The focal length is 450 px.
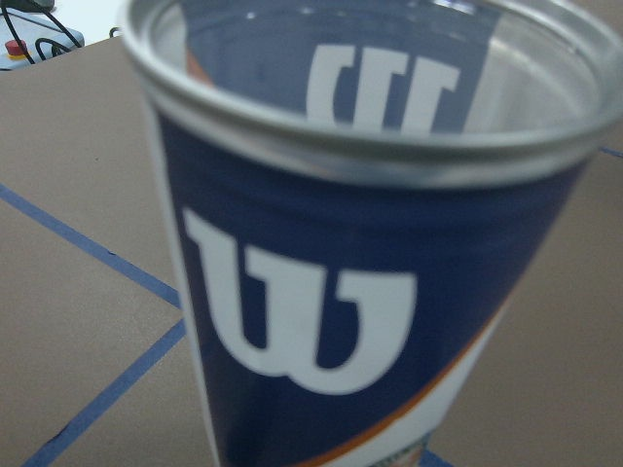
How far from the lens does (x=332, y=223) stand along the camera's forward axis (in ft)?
0.334

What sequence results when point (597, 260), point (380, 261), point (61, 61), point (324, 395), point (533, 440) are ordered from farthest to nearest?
1. point (61, 61)
2. point (597, 260)
3. point (533, 440)
4. point (380, 261)
5. point (324, 395)

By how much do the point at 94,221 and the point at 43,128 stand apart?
0.501 ft

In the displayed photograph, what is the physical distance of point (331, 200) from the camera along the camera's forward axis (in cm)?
10.2

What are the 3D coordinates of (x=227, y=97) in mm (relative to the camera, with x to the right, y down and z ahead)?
(-22, -36, 119)

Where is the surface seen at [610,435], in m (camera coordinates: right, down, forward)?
(0.163, 0.109, 0.244)

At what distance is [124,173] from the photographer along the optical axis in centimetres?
38.3

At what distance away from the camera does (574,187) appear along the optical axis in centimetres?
40.1

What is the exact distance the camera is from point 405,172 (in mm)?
111

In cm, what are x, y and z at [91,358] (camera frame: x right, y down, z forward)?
(-12.6, 7.0, 25.7)

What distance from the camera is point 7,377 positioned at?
24.5 cm

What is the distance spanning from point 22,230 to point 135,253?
0.088m

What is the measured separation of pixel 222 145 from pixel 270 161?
14 mm

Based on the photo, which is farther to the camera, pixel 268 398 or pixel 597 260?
pixel 597 260

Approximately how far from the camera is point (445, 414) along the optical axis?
241 millimetres

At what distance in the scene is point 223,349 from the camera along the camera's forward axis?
0.244ft

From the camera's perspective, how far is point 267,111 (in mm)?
113

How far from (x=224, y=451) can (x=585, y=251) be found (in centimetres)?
33.6

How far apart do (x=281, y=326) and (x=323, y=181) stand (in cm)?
3.9

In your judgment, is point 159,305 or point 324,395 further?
point 159,305

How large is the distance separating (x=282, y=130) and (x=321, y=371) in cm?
5.9

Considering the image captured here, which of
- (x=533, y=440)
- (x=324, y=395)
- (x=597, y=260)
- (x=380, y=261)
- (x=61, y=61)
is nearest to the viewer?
(x=324, y=395)
